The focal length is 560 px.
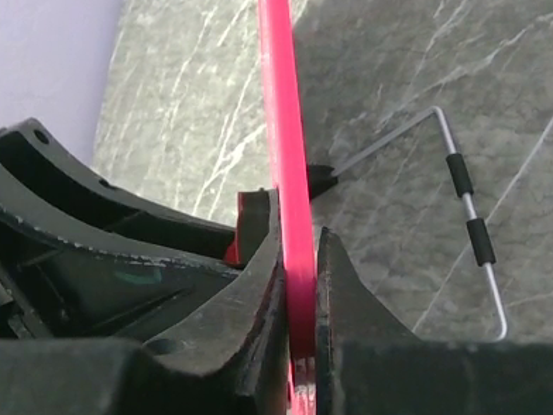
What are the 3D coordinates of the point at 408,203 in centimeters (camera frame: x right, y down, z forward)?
(8.8, -0.2, 36.3)

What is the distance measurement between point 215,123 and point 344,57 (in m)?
0.191

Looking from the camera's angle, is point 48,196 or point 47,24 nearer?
point 48,196

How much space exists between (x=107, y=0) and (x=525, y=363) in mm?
901

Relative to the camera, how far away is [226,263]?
22.4 centimetres

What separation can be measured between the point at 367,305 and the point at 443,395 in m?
0.062

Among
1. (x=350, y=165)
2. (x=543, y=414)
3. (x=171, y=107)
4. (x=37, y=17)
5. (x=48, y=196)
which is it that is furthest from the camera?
(x=37, y=17)

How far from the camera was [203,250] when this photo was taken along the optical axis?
0.784 ft

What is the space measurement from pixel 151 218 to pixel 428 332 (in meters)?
0.196

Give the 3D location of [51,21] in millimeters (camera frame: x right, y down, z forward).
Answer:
(-318, -263, 798)

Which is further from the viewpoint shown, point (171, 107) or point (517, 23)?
point (171, 107)

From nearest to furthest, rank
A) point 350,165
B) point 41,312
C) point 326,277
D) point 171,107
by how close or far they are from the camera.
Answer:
1. point 326,277
2. point 41,312
3. point 350,165
4. point 171,107

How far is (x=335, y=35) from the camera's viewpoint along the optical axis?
43.7 cm

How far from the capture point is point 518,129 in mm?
304

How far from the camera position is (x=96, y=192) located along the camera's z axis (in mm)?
230

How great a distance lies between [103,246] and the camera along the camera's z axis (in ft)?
0.658

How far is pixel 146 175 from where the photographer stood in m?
0.691

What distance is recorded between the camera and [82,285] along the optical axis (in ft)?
0.675

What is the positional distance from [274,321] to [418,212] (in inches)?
11.21

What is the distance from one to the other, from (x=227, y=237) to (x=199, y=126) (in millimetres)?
378

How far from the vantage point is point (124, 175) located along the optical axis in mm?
743

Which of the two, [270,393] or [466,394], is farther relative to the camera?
[270,393]

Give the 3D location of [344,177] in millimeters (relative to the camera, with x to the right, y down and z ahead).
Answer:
(52, -23, 414)
